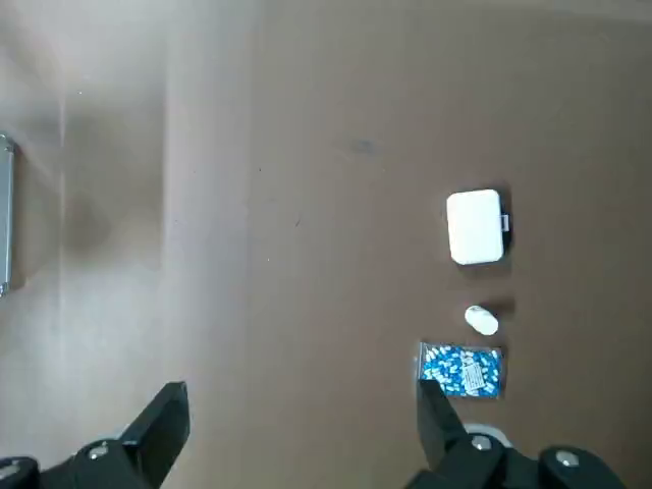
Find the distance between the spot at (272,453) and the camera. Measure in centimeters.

65.9

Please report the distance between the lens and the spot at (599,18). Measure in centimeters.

59.0

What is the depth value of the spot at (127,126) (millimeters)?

606

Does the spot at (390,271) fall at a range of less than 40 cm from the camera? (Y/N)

N

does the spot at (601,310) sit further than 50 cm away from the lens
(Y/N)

Y

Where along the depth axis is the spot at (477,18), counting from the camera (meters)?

0.590

